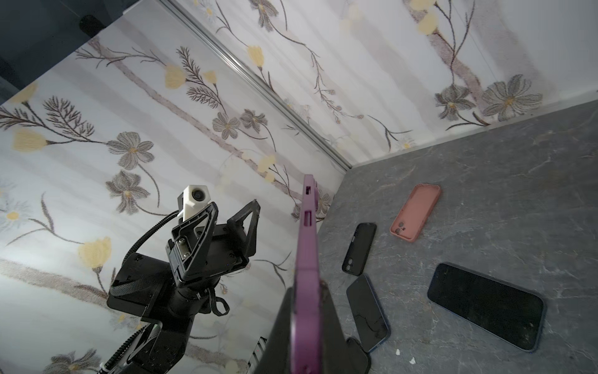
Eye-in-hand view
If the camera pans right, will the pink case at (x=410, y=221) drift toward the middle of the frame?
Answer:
yes
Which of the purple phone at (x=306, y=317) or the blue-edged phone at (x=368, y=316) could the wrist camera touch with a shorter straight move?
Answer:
the purple phone
